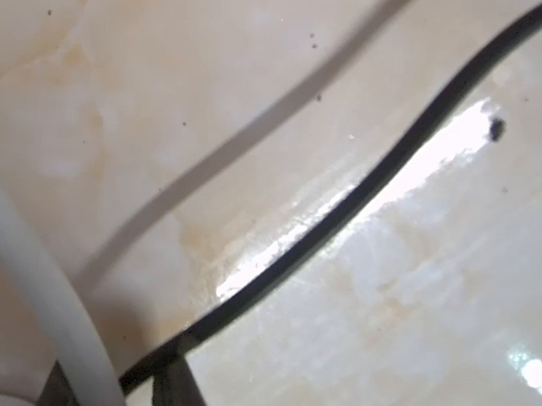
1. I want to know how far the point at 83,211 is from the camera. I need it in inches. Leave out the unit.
3.6
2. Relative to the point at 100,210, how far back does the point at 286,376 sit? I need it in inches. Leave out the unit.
1.1
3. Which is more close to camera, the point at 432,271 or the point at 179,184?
point at 179,184
